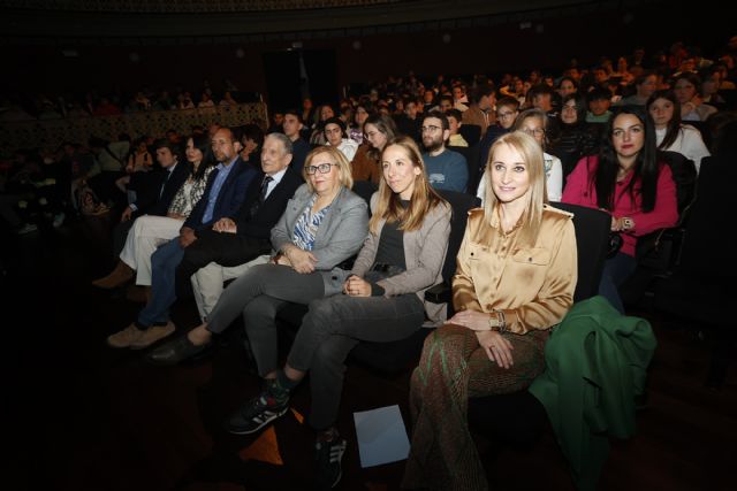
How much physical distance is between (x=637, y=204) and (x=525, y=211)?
3.50 feet

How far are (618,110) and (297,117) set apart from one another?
327 cm

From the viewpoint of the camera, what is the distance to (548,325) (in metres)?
1.50

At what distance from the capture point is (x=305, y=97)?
1395 cm

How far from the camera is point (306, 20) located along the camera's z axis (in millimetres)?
12602

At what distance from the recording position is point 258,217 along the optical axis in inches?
109

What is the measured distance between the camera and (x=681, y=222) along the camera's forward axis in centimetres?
226

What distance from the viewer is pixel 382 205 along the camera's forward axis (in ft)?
6.91

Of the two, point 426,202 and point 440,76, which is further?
point 440,76

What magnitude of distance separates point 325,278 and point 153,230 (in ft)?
5.60

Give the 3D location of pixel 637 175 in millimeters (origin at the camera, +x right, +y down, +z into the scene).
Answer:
(1478, -386, 2221)

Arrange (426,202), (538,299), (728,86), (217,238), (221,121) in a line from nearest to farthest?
(538,299)
(426,202)
(217,238)
(728,86)
(221,121)

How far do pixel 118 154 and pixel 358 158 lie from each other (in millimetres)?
5348

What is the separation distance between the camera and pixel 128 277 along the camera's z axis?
3.60 m

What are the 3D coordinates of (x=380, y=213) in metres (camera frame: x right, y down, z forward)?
(0.06, -0.17, 2.12)

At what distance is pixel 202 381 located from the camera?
2.45m

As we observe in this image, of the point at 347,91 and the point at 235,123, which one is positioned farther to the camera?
the point at 347,91

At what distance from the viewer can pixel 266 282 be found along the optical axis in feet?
6.80

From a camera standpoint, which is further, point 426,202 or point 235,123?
point 235,123

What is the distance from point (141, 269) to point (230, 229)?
0.82 meters

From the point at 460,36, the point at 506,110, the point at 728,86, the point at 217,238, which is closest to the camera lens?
the point at 217,238

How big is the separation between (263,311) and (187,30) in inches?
505

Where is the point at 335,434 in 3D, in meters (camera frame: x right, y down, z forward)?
(-0.15, 0.84, 1.79)
